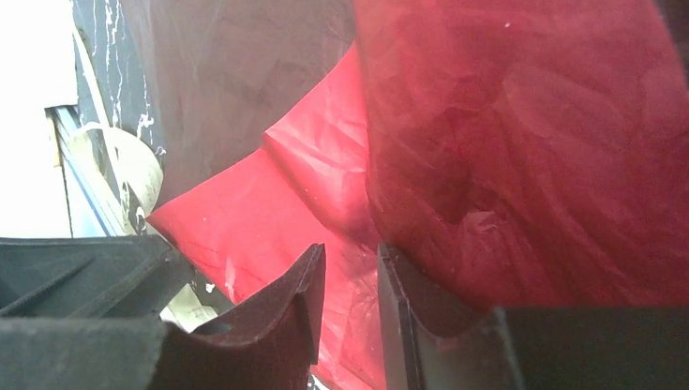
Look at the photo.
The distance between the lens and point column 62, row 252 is 209 mm.
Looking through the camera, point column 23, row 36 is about 450 mm away.
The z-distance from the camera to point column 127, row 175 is 364 mm.
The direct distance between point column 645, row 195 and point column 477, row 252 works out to 43 mm.
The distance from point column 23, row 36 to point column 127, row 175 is 237 mm.
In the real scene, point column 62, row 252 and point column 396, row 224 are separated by 179 mm, point to point.
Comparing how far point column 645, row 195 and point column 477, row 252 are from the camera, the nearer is point column 645, row 195.
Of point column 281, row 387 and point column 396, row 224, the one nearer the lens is point column 281, row 387.
